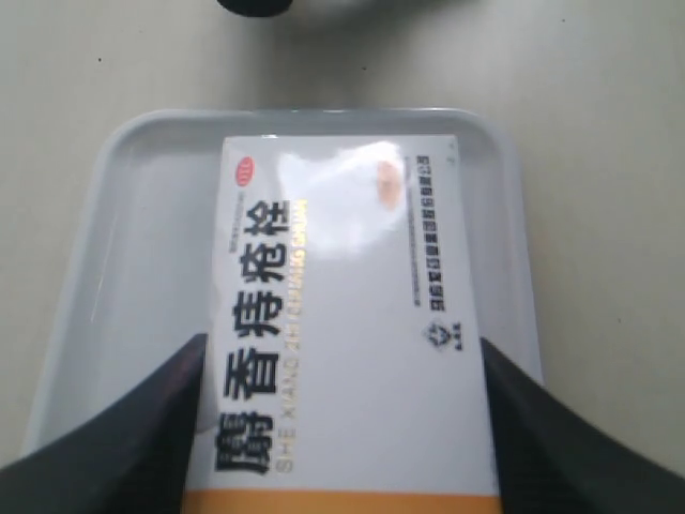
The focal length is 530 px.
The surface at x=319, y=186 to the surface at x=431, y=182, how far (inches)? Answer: Around 0.9 inches
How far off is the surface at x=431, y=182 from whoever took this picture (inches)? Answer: Around 4.4 inches
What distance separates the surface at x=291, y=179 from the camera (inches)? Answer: Around 4.4 inches
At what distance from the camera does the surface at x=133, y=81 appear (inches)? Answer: Around 10.9 inches
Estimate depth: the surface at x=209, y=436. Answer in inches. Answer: Around 3.7 inches
